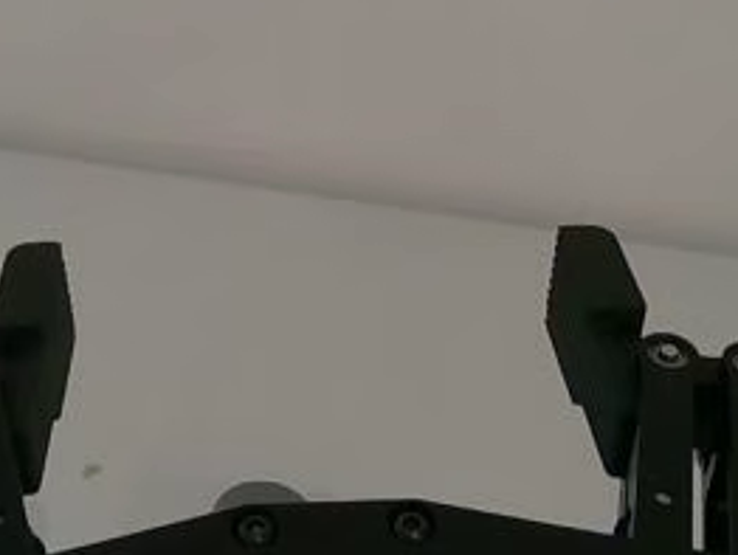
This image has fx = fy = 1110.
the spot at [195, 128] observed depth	53.9 cm
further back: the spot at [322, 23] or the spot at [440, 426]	the spot at [322, 23]
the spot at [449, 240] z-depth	53.2 cm
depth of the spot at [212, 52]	51.3 cm
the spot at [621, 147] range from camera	52.8 cm
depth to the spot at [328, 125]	53.3 cm
